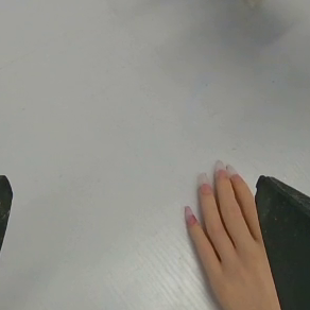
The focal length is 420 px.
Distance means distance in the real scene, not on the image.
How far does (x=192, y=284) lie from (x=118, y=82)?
0.219 m

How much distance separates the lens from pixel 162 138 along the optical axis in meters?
0.427

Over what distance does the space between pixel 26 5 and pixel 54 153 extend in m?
0.193

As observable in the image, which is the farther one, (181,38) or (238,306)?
(181,38)

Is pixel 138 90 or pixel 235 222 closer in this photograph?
pixel 235 222

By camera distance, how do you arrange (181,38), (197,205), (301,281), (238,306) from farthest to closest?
(181,38), (197,205), (238,306), (301,281)

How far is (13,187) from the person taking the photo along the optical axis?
39.1 cm

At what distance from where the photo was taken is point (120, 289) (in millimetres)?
368

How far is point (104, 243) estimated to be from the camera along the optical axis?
381 millimetres

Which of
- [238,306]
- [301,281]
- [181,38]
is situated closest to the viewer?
[301,281]

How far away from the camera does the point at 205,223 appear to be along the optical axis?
1.268 ft

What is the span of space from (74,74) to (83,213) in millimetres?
153

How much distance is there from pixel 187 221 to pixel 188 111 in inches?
4.65

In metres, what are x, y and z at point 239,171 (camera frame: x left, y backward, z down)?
(-0.084, -0.423, 0.016)

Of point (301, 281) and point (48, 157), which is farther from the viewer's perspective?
point (48, 157)

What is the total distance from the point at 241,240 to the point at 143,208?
0.307 feet

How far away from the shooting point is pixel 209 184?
0.412 metres

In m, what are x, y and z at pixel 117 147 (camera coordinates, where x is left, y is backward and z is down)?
(0.038, -0.418, -0.007)

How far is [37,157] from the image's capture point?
1.328 feet

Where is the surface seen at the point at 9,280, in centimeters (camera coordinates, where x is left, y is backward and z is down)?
(12.7, -36.0, 10.9)

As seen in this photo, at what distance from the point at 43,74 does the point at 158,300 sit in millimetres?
257

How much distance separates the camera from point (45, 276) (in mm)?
364

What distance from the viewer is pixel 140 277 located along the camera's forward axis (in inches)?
14.70
